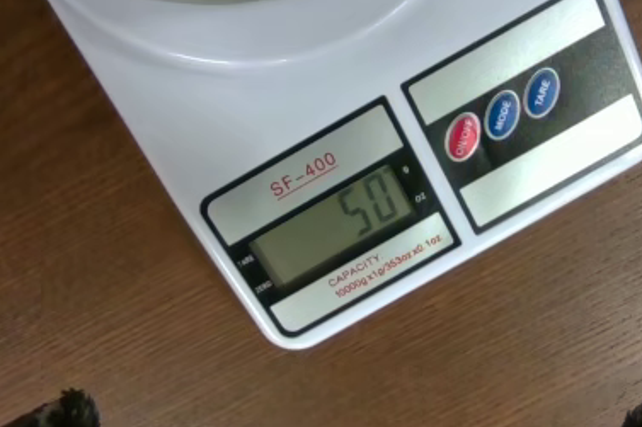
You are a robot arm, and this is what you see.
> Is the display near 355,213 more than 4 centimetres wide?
No
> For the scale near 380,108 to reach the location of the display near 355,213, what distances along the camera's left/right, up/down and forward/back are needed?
0.8 centimetres left, 3.2 centimetres down, 0.8 centimetres forward
